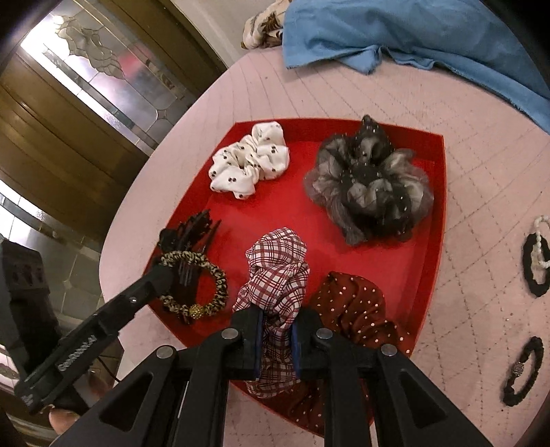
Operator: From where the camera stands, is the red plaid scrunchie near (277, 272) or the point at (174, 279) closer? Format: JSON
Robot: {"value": "red plaid scrunchie near (277, 272)"}
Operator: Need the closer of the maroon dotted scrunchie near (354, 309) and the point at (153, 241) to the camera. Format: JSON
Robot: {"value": "maroon dotted scrunchie near (354, 309)"}
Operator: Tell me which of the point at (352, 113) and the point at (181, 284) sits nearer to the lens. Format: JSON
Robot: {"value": "point at (181, 284)"}
